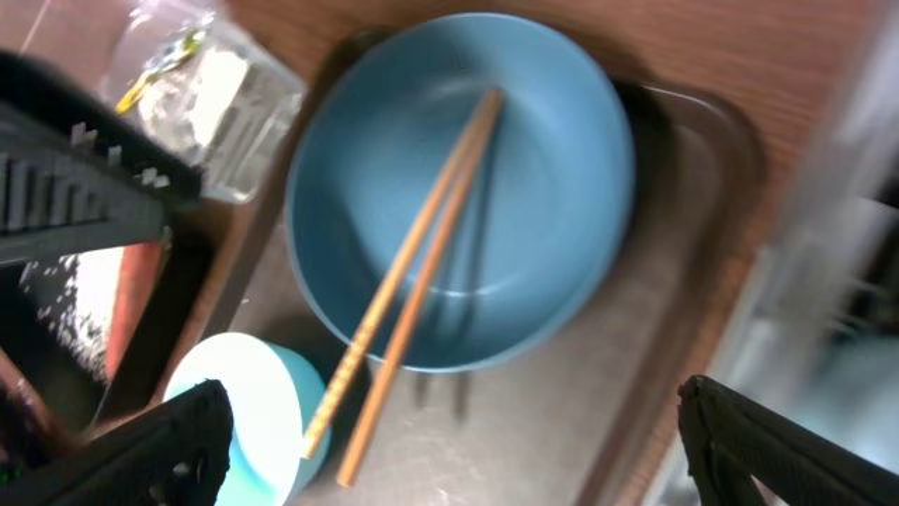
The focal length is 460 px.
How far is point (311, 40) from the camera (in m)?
0.379
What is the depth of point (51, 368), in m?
0.412
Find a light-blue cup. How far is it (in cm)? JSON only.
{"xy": [239, 364], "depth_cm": 32.6}
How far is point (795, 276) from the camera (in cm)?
16.8
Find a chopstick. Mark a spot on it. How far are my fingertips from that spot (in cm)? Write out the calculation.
Where the fingertips would meet: at (444, 418), depth ≈ 9.5 cm
Chopstick: at (354, 353), depth ≈ 24.1 cm
Ahead = object depth - fingertip depth = 24.1 - 9.5 = 14.6 cm
Right of the fingertips ≈ -4.8 cm
Down from the fingertips ≈ 1.9 cm
Distance = sqrt(ahead^2 + right^2 + down^2) = sqrt(14.6^2 + (-4.8)^2 + 1.9^2) = 15.5 cm
